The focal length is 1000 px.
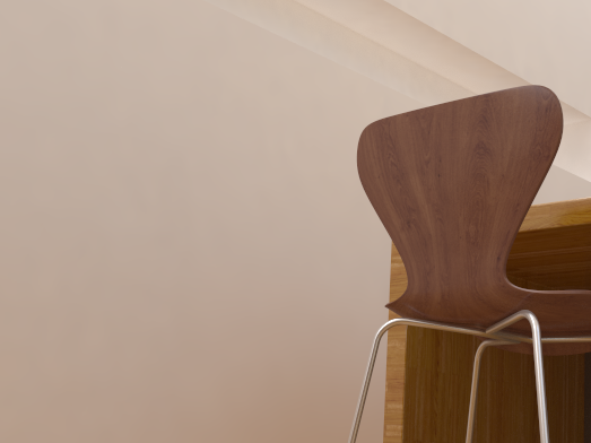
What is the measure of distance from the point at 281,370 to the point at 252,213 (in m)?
0.41

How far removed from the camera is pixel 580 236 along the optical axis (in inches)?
72.8

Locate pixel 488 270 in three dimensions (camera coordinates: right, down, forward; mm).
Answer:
(291, 74, 1499)

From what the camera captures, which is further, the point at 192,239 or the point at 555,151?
the point at 192,239

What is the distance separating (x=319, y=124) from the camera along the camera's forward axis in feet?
9.00

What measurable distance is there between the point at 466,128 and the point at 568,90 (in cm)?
240

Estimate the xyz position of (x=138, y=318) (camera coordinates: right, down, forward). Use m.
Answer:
(-0.35, 0.22, 2.24)

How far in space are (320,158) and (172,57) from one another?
1.75ft

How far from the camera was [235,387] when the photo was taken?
2.42 meters

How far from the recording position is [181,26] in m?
2.43

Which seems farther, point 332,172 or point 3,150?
point 332,172

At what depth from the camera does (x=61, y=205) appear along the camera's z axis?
213 centimetres

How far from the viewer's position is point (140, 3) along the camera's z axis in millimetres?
2350

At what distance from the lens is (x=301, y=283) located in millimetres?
2622

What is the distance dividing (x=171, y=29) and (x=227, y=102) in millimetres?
225

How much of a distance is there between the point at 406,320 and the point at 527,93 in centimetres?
41

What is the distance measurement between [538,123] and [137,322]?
1108mm

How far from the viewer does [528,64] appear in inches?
141

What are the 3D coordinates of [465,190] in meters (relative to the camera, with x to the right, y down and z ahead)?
(0.26, -0.05, 1.53)

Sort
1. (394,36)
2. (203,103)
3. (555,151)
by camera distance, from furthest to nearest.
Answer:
1. (394,36)
2. (203,103)
3. (555,151)

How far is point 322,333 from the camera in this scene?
2658 mm

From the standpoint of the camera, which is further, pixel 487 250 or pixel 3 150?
pixel 3 150

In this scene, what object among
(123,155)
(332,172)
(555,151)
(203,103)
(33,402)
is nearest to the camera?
(555,151)
